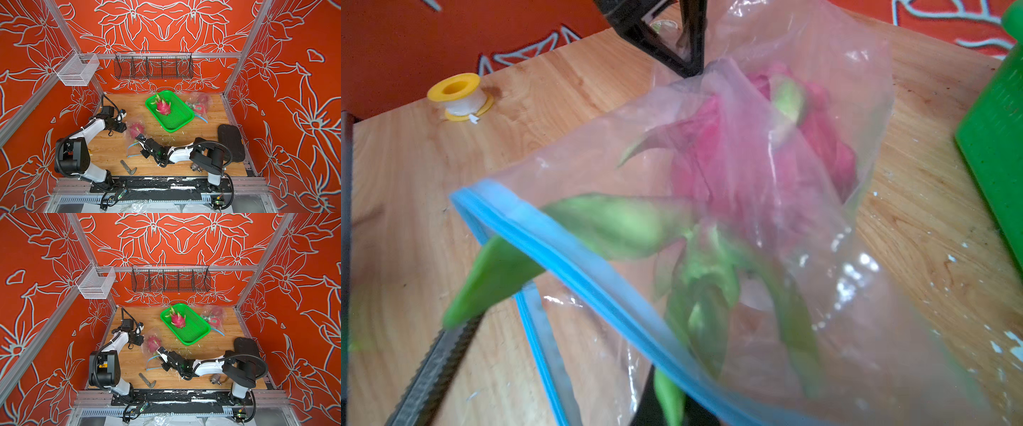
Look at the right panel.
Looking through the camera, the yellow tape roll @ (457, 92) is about 11.1 inches away.
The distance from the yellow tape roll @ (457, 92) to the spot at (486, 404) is 12.2 inches.
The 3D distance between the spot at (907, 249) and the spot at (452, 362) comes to 13.0 inches.
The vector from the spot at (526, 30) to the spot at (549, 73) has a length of 4.6 inches.
